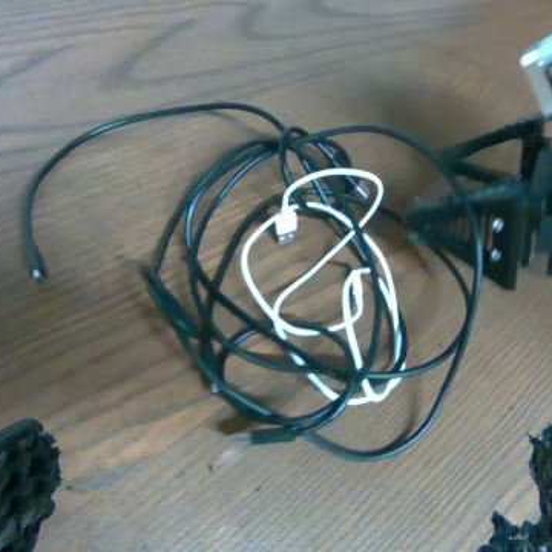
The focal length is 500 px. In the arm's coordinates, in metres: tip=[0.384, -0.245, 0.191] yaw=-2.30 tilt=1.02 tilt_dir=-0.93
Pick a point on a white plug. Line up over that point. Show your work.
White plug: at (287, 223)
Spot straight below the gripper: (177, 525)
Error right in the image ≈ 0.051 m
Error up in the image ≈ 0.195 m
Image right, in the arm's axes = (cos(yaw), sin(yaw)) = (cos(-2.30), sin(-2.30)) = (-0.666, -0.746)
Image up, in the arm's axes = (-sin(yaw), cos(yaw)) = (0.746, -0.666)
Move = error right × image right + error up × image up = 0.051 × (-0.666, -0.746) + 0.195 × (0.746, -0.666) = (0.112, -0.168) m
New position = tip + move = (0.384, -0.245) + (0.112, -0.168) = (0.496, -0.413) m
Distance to move = √(0.112² + (-0.168)²) = 0.202 m
Lined up before the move (within 0.02 m)? 0.202 ≥ 0.02, so no
